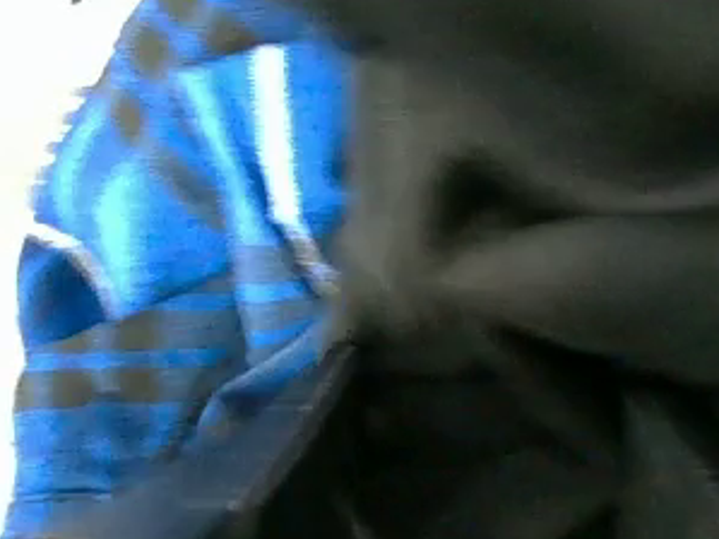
what's the real distance the blue shirt at pixel (171, 241) to the spot at (318, 383) 3.8 cm.
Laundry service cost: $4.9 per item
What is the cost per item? $4.9 per item
Report the depth value at the spot at (318, 383). 13.0 cm.
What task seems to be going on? Clothes or other fabric items seem to be being handled, though the exact task isn't clear.
How much farther away does the blue shirt at pixel (171, 241) sit than the spot at (645, 318)? 4.4 cm.
quick q: the spot at (626, 415) under 20 cm from the cam? Yes or no? Yes.
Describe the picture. A blurry close-up shows bright blue patterned fabric with a white stripe on the left and dark, folded material on the right, against a bright white background at the left edge.
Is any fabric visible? Yes, there is fabric.
